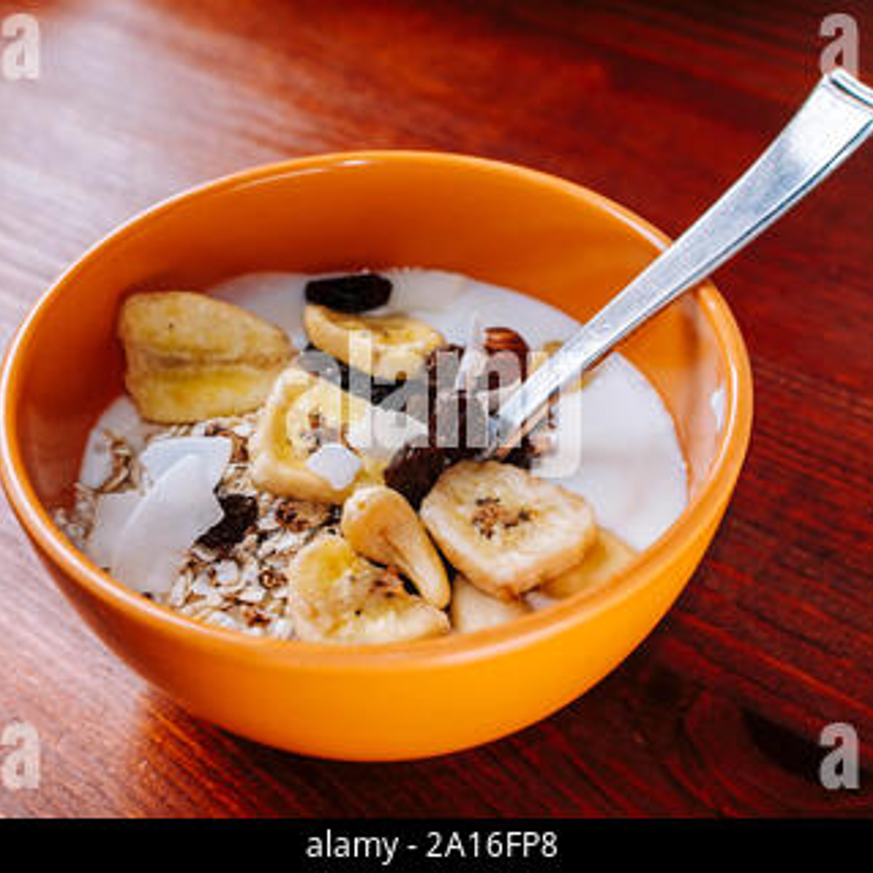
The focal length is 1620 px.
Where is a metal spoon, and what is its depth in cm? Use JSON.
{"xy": [705, 241], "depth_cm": 30.3}
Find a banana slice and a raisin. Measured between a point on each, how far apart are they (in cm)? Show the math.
Banana slice: pixel (197, 356), depth ≈ 32.7 cm
Raisin: pixel (350, 290), depth ≈ 34.3 cm
Offset across the image ≈ 3.3 cm
Depth offset = 34.3 - 32.7 = 1.6 cm
Total distance = √(offset across the image² + depth offset²) = √(3.3² + 1.6²) = 3.7 cm
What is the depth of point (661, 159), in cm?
41.4
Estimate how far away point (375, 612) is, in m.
0.281
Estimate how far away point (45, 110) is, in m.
0.439
